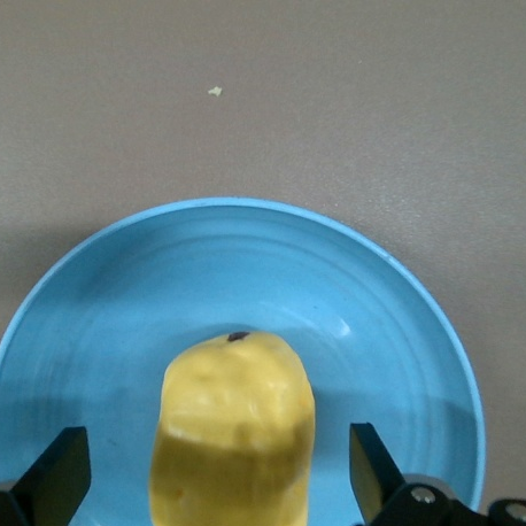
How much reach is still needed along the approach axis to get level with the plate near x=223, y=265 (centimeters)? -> 2.5 centimeters
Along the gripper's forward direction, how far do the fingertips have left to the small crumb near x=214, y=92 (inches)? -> 1.4 inches
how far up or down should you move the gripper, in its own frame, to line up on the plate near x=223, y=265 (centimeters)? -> 6.2 centimeters up
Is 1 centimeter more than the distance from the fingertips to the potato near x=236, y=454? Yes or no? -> no
